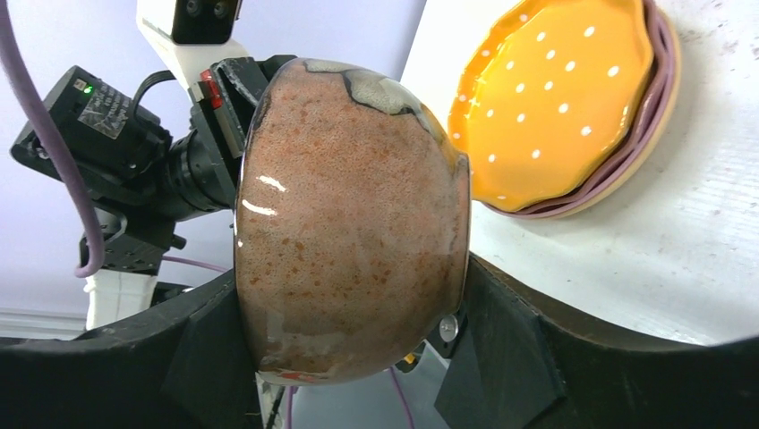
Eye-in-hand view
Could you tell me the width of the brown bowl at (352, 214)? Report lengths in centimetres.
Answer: About 6.9 centimetres.
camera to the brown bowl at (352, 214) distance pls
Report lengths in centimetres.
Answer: About 10.5 centimetres.
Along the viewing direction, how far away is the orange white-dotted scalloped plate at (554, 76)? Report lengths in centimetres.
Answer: About 31.8 centimetres.
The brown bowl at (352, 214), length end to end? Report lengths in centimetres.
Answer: About 10.1 centimetres.
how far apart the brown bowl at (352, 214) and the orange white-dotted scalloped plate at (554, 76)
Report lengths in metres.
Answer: About 0.286 metres.
